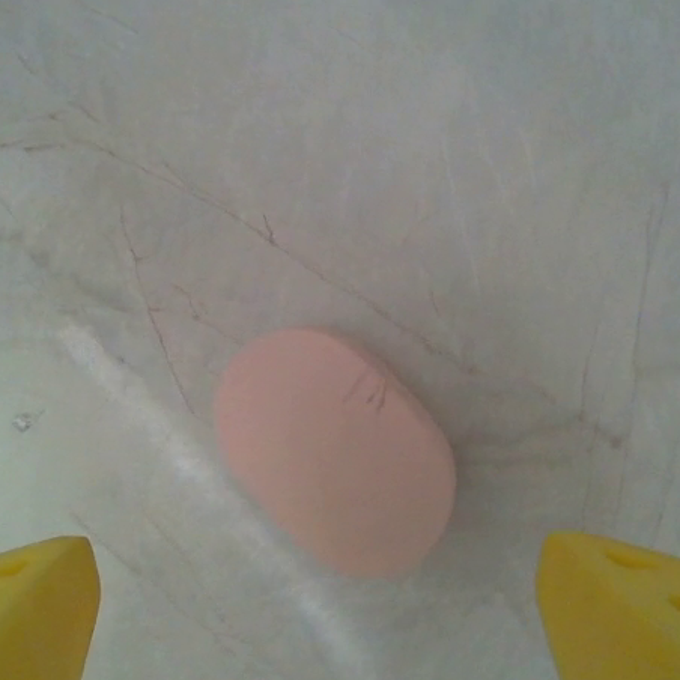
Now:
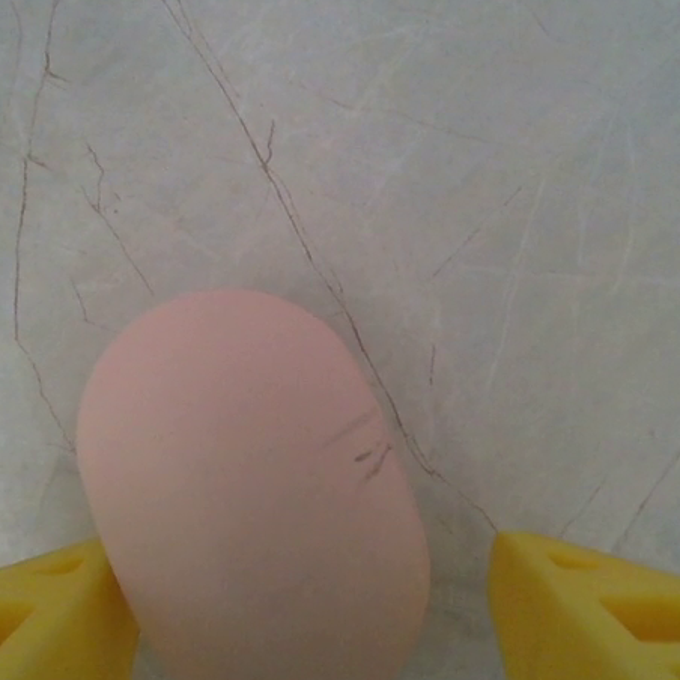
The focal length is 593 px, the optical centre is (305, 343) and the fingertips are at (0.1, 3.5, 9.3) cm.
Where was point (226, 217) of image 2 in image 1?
[264, 282]
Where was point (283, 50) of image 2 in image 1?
[248, 169]
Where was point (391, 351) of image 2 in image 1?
[404, 307]
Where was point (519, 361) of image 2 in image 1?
[492, 268]
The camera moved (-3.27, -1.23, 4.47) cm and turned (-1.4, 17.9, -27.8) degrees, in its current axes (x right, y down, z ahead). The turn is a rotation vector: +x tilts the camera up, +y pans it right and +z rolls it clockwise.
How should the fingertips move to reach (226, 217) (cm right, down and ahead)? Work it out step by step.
In image 1: (264, 282)
Lens distortion: small
With the camera's turn undone = (264, 282) rotated by (1.4, -17.9, 27.8) degrees = (115, 204)
Parallax in x = 115 - 226 = -111 px
Pixels from centre = 115 - 305 = -190 px
Depth = (focal length · move right - pixels from centre · move ahead) / parallax = (593 · (-3.27) - (-190) · 4.47) / (-111) = (-1939.11 - (-849.3)) / (-111) = -1089.81 / (-111) = 9.8 cm
Right of the camera = (x - centre x) · depth / focal length = (226 - 305) · 9.8 / 593 = -1.3 cm
Down from the camera = (y - centre y) · depth / focal length = (217 - 343) · 9.8 / 593 = -2.1 cm
From the fingertips = (right, down, depth) - fingertips = (-1.3, -2.1, 9.8) - (0.1, 3.5, 9.3) = (-1.4, -5.6, 0.5) cm
If I closed now, would that point be between the fingertips? no
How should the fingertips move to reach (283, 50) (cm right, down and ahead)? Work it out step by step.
In image 1: (248, 169)
Lens distortion: small
With the camera's turn undone = (248, 169) rotated by (1.4, -17.9, 27.8) degrees = (157, 90)
Parallax in x = 157 - 283 = -126 px
Pixels from centre = 157 - 305 = -148 px
Depth = (focal length · move right - pixels from centre · move ahead) / parallax = (593 · (-3.27) - (-148) · 4.47) / (-126) = (-1939.11 - (-661.56)) / (-126) = -1277.55 / (-126) = 10.1 cm
Right of the camera = (x - centre x) · depth / focal length = (283 - 305) · 10.1 / 593 = -0.4 cm
Down from the camera = (y - centre y) · depth / focal length = (50 - 343) · 10.1 / 593 = -5.0 cm
From the fingertips = (right, down, depth) - fingertips = (-0.4, -5.0, 10.1) - (0.1, 3.5, 9.3) = (-0.5, -8.5, 0.8) cm
If I closed now, would that point be between the fingertips? no
